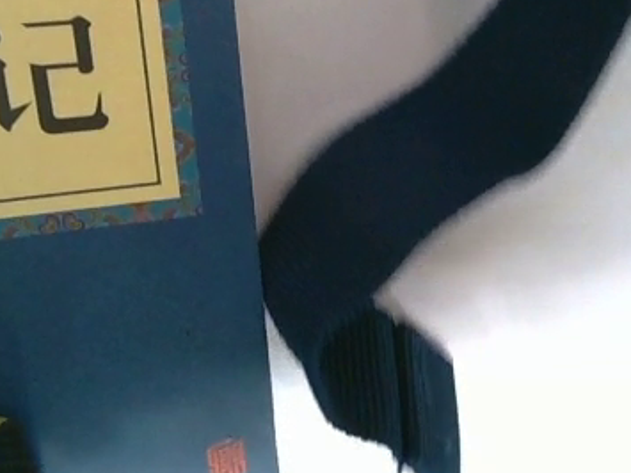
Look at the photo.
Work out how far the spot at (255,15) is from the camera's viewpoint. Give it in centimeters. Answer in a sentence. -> It's 9.5 cm away.
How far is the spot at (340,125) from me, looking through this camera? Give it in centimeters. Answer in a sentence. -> I'd estimate 10.3 cm.
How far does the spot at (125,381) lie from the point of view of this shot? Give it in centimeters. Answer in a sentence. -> It's 9.4 cm away.
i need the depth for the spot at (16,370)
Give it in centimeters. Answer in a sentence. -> I'd estimate 9.1 cm.
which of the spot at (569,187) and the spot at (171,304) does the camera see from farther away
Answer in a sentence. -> The spot at (569,187) is further away.
